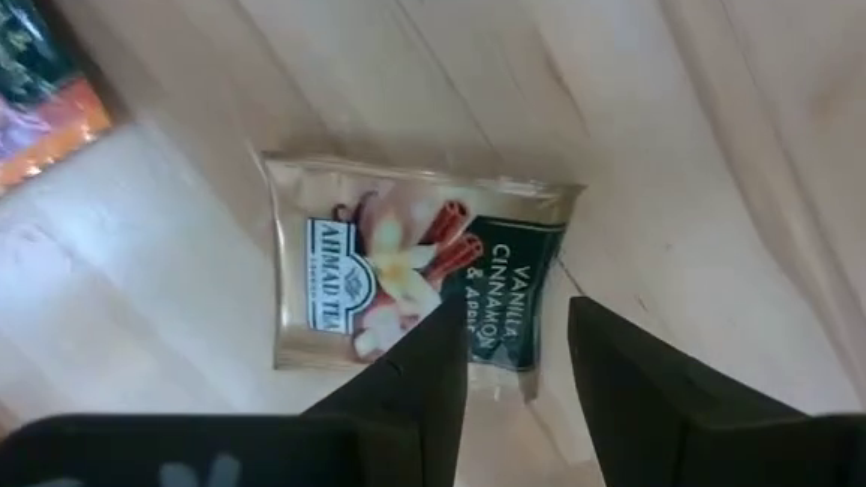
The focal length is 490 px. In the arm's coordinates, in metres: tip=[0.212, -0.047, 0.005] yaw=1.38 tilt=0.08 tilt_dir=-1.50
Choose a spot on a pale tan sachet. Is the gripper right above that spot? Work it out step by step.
Pale tan sachet: pixel (418, 270)
Spot straight below the gripper: (517, 280)
Error right in the image ≈ -0.026 m
Error up in the image ≈ 0.002 m
Image right, in the arm's axes = (cos(yaw), sin(yaw)) = (cos(1.38), sin(1.38)) = (0.190, 0.982)
Image up, in the arm's axes = (-sin(yaw), cos(yaw)) = (-0.982, 0.190)
Move = error right * image right + error up * image up = -0.026 * (0.190, 0.982) + 0.002 * (-0.982, 0.190) = (-0.007, -0.025) m
Goal = tip + move = (0.212, -0.047) + (-0.007, -0.025) = (0.205, -0.072) m
Length of the move = sqrt((-0.007)^2 + (-0.025)^2) = 0.026 m
Lined up (within 0.02 m)? 0.026 >= 0.02, so no
